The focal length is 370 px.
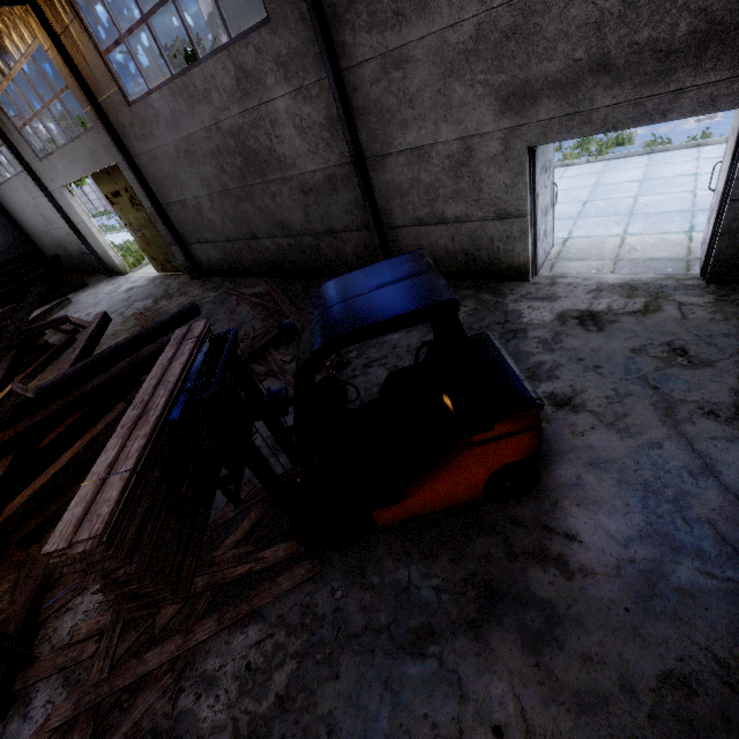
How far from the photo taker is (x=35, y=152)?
1394cm

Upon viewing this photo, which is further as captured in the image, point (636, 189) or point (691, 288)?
point (636, 189)

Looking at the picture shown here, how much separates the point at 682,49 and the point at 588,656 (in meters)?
6.06

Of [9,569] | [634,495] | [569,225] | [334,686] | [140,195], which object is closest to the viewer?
[334,686]

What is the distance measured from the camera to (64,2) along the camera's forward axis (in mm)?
8344

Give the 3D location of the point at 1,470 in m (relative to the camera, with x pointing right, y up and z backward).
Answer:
(-5.02, -1.38, -5.05)

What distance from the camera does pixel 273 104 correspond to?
283 inches

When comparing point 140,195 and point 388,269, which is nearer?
point 388,269

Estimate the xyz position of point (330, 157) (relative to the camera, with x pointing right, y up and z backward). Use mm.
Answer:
(-761, 4169, -7270)

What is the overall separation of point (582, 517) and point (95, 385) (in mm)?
6665

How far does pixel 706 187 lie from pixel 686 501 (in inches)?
310

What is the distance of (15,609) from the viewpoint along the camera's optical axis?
4215mm

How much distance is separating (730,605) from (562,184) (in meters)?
10.5

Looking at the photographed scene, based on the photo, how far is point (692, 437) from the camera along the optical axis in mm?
3703

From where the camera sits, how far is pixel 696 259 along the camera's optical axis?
5.99 metres

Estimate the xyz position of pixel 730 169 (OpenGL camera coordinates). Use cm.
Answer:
(450, 250, -461)

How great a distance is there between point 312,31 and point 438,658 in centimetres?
844

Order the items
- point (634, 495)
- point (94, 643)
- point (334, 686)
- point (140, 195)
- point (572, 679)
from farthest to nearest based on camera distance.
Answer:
point (140, 195) → point (94, 643) → point (634, 495) → point (334, 686) → point (572, 679)

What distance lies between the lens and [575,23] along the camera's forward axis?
172 inches

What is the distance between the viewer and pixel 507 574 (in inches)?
128

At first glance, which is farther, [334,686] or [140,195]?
[140,195]

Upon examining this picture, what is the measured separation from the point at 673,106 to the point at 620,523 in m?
4.81

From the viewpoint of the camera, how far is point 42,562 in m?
4.64
